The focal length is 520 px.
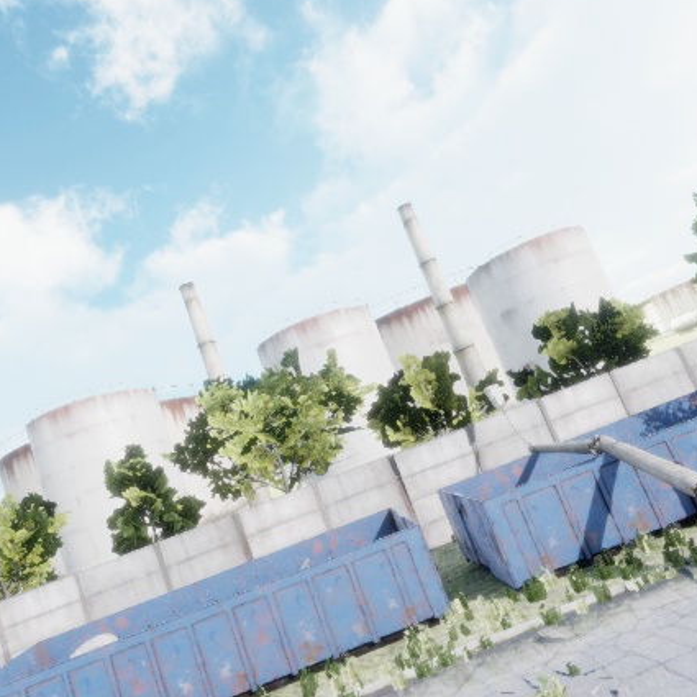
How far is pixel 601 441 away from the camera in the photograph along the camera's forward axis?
1340 centimetres

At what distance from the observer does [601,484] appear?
1298cm

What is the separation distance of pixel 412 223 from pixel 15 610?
46945mm

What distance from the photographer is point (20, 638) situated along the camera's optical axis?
17.5 metres

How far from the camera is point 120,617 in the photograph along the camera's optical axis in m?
15.4

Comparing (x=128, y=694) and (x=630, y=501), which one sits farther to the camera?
(x=630, y=501)

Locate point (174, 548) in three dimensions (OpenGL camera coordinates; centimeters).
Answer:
(-634, -732, -1835)

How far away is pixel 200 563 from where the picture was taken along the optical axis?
18.4 m

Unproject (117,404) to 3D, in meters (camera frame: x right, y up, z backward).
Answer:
(-22.60, -5.58, -49.42)

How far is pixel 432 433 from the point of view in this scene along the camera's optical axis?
2290 centimetres

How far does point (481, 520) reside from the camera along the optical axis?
13155 millimetres

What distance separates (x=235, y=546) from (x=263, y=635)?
7.12 meters

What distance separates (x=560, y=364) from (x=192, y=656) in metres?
18.9

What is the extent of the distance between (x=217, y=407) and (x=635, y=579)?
15458 mm

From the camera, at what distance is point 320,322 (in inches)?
2015

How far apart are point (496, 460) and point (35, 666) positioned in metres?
16.6

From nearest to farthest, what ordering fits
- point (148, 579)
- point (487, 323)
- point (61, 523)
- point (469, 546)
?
point (469, 546) → point (148, 579) → point (61, 523) → point (487, 323)

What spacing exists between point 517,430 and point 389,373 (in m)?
33.2

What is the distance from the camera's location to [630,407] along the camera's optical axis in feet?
68.5

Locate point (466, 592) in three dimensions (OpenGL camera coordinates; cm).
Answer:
(306, -645, -1374)

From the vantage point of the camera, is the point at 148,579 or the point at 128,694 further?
the point at 148,579

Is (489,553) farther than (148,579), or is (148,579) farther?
(148,579)

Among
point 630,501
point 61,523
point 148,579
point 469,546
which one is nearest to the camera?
point 630,501
